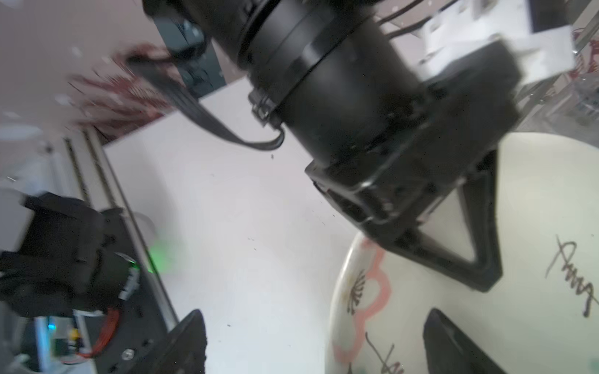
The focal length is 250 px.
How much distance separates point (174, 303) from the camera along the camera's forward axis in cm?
32.5

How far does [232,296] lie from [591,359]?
31.4 cm

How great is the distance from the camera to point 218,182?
41.3cm

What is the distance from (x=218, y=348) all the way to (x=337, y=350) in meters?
0.236

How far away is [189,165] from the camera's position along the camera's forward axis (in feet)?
1.429

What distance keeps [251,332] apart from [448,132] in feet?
1.003

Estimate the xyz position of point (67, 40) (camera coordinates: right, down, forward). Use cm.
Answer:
(-36.0, -21.6, 40.7)

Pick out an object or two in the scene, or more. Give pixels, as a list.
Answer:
- clear tumbler [593, 101]

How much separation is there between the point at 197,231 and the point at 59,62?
34.4 centimetres

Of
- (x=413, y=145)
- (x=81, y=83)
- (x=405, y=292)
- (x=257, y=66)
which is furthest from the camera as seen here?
(x=81, y=83)

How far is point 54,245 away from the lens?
0.756 feet

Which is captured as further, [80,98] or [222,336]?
[80,98]

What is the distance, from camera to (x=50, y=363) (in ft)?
0.979

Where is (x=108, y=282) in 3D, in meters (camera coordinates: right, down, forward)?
(-0.214, 0.100, 0.298)

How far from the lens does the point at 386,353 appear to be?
0.400ft

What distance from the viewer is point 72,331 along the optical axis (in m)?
0.310

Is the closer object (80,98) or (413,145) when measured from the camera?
(413,145)

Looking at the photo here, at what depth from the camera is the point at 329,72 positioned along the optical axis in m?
0.086
